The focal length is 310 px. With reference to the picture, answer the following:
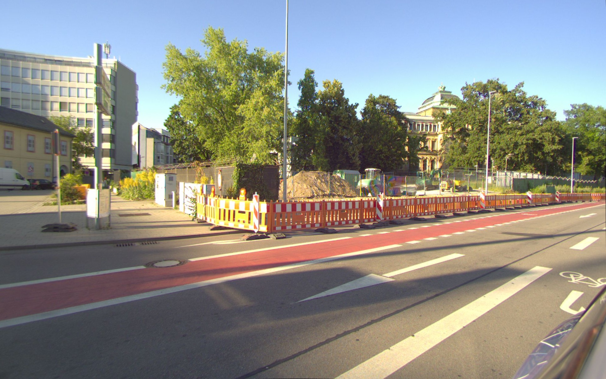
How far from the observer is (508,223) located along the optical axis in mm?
13063

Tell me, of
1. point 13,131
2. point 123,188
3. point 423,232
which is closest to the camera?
point 423,232

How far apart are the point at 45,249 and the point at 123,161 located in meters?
77.8

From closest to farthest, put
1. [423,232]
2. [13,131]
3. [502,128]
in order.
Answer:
[423,232] < [13,131] < [502,128]

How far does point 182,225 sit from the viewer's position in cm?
1105

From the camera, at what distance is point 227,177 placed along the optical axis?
16324 mm

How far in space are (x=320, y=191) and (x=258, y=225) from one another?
14196 mm

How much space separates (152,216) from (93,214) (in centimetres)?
315

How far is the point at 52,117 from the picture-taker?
58.3m

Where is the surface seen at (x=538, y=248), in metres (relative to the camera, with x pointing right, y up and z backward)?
(5.95, -1.48, -7.77)

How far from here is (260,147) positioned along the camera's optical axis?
1509 inches

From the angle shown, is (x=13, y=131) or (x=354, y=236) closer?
(x=354, y=236)

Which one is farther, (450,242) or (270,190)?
(270,190)

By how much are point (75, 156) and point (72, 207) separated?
57.8m

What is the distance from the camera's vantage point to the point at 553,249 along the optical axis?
24.5 ft

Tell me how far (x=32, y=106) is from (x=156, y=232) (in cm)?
8084

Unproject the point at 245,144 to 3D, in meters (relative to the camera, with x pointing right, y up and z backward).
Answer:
(-7.23, 5.35, -42.47)

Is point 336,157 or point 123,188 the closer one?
point 123,188

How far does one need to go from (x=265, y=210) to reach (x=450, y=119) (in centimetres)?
7428

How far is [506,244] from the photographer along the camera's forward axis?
820 centimetres

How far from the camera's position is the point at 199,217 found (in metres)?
12.2

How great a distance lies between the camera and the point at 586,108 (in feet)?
255

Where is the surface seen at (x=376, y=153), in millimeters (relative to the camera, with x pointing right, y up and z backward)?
(12875, 5142, -52089)
